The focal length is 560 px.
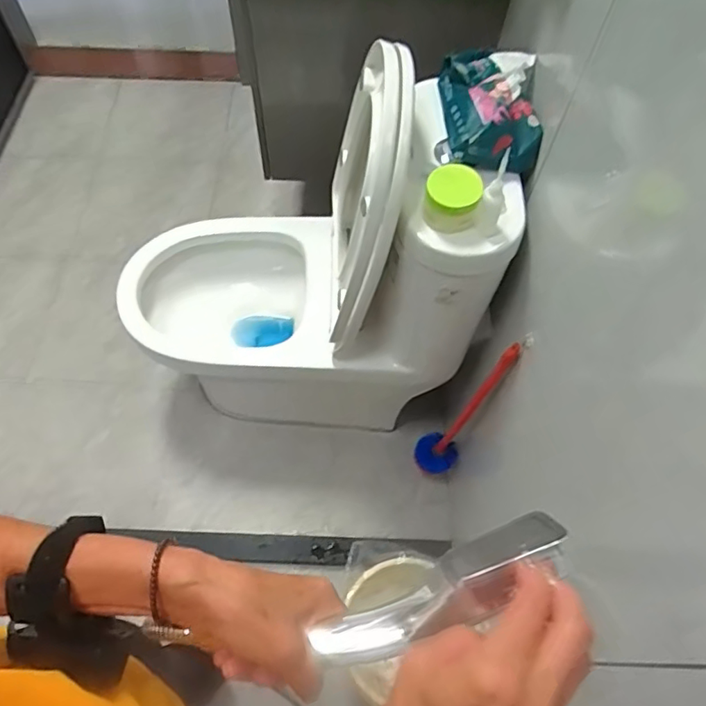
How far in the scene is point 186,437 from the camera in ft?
4.544

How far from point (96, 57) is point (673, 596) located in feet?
8.290

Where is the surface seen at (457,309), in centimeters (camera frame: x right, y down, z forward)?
(15.9, -6.5, 86.3)

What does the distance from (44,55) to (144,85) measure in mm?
482

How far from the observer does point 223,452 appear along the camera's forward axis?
1.362 m

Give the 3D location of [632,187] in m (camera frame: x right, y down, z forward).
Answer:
(0.367, -0.217, 0.752)

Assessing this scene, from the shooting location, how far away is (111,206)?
1.714 m

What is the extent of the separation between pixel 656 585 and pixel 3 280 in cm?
186.7

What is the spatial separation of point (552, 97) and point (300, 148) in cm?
69.0

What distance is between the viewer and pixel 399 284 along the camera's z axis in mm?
847

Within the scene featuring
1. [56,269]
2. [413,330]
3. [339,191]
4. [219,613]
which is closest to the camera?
[219,613]

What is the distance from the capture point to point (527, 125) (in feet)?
2.589

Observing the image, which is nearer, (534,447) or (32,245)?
(534,447)

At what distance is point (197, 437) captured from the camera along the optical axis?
138.0cm

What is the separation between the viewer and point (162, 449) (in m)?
1.375

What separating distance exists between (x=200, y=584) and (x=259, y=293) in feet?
3.331

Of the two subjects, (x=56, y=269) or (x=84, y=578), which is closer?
(x=84, y=578)

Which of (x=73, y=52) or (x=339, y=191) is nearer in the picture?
(x=339, y=191)

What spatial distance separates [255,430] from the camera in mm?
1370

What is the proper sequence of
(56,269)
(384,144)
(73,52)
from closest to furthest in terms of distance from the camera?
(384,144)
(56,269)
(73,52)

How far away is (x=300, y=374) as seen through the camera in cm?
104.1

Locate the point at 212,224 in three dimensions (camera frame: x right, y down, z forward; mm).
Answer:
(-302, -274, 1197)

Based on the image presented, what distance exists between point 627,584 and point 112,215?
174.3 cm
